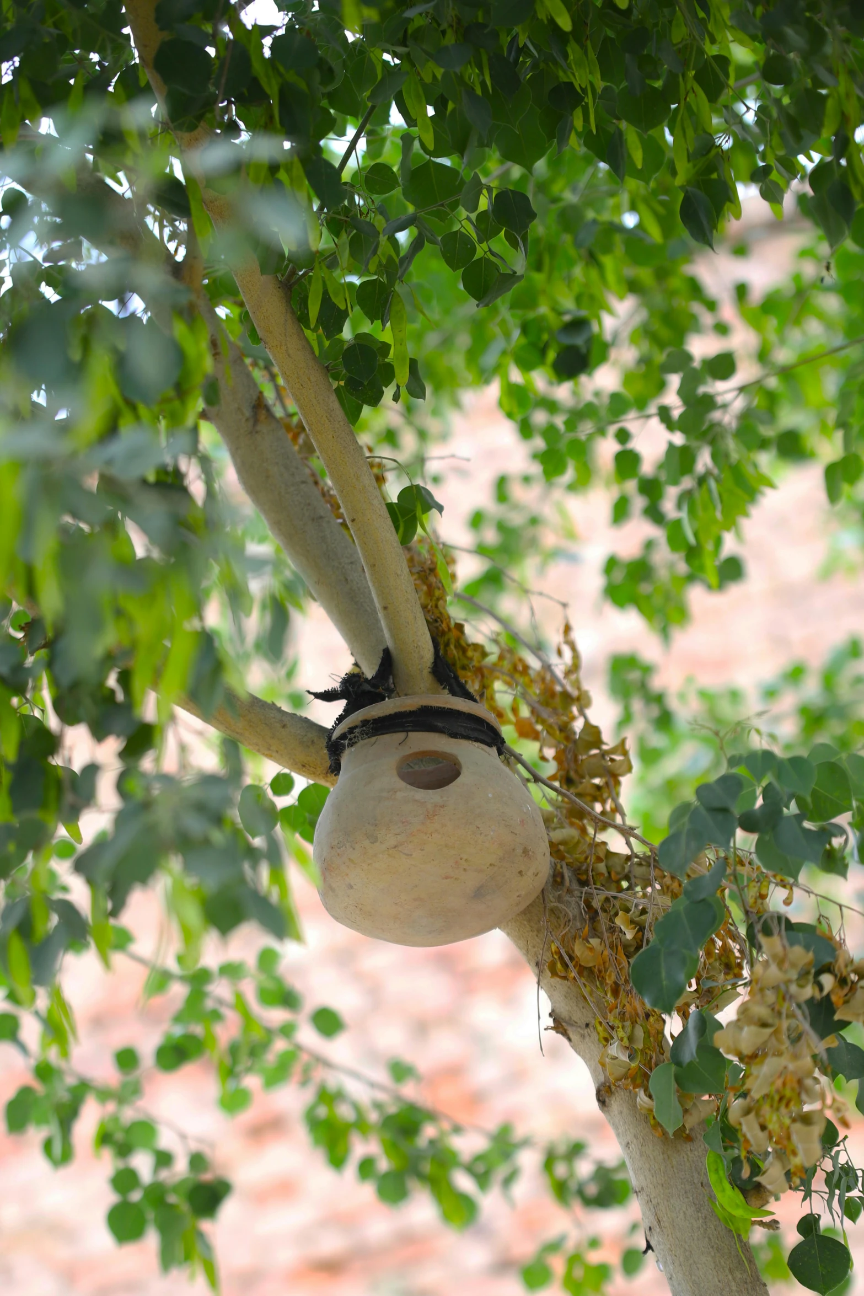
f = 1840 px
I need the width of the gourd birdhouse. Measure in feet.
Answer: 0.6
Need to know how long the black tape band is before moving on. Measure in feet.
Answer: 0.4
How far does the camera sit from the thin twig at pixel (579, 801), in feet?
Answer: 4.6
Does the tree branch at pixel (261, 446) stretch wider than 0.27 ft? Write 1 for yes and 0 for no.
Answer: 0
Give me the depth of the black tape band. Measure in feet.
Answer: 4.3
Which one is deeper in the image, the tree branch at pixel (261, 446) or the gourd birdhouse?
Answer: tree branch
